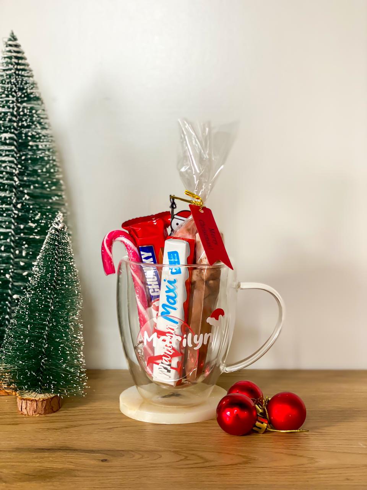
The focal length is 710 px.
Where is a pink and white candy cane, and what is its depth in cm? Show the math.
Location: (134, 269)
Edge pixels: (111, 232), (148, 320)
Span in pixels = sqrt((148 - 111)**2 + (320 - 232)**2) = 95 px
Actual span ~ 7.9 cm
Depth = focal length * actual span / span in pixels = 710 * 7.9 / 95 = 59.0 cm
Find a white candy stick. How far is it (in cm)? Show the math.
Location: (171, 313)
Edge pixels: (166, 382), (177, 239)
Span in pixels = sqrt((177 - 166)**2 + (382 - 239)**2) = 143 px
Actual span ~ 11.4 cm
Depth = focal length * actual span / span in pixels = 710 * 11.4 / 143 = 56.6 cm
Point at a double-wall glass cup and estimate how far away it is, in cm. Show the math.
Location: (181, 329)
Edge pixels: (174, 405), (187, 265)
Span in pixels = sqrt((187 - 174)**2 + (405 - 265)**2) = 141 px
Actual span ~ 11.5 cm
Depth = focal length * actual span / span in pixels = 710 * 11.5 / 141 = 57.9 cm
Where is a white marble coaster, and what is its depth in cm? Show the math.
Location: (168, 413)
Edge pixels: (120, 408), (215, 409)
Span in pixels = sqrt((215 - 120)**2 + (409 - 408)**2) = 95 px
Actual span ~ 7.8 cm
Depth = focal length * actual span / span in pixels = 710 * 7.8 / 95 = 58.3 cm
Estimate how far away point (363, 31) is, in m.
0.693
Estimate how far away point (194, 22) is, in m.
0.695
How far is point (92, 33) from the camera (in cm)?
69.7
